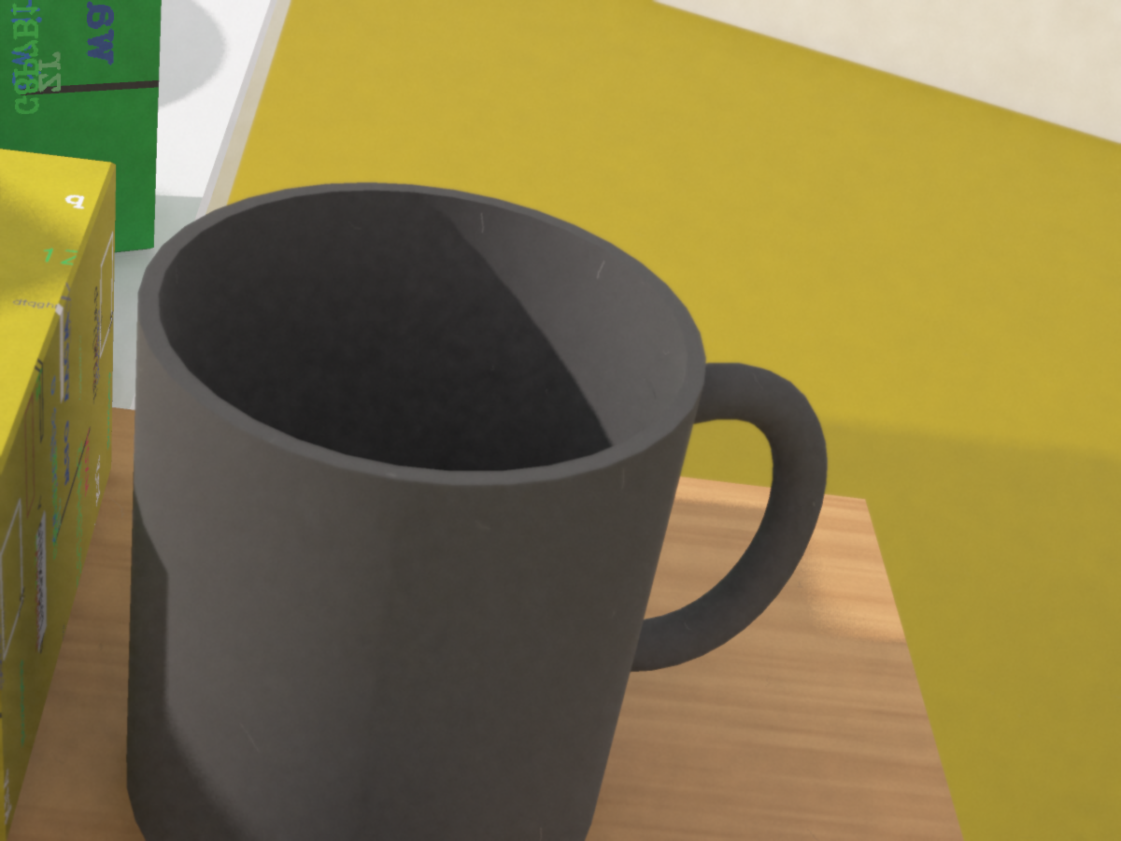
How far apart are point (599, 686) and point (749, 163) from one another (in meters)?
2.32

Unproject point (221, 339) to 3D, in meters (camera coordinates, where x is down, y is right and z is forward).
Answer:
(-0.014, -0.058, 0.284)

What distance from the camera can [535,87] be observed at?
2.63 meters

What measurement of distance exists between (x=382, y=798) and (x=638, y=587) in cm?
5.1

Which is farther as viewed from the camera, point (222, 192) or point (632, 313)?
point (222, 192)

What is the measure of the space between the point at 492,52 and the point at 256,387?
2.49m

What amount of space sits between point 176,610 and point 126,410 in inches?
5.87

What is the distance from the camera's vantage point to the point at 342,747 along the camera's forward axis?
0.25 meters

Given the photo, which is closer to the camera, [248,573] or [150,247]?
[248,573]

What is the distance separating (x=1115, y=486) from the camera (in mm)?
1931

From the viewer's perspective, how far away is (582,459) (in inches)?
9.05

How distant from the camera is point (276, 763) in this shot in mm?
252

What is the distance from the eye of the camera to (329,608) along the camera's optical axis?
23.3 cm

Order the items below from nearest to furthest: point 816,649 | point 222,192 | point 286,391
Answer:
point 286,391 → point 816,649 → point 222,192

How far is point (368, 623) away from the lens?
0.23 meters

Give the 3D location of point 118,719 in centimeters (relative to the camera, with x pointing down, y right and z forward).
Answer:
(5.6, -8.3, 30.8)

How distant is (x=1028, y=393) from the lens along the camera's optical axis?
207.7 cm

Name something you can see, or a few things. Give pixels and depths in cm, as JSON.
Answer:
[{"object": "mug", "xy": [411, 585], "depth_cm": 22.9}]
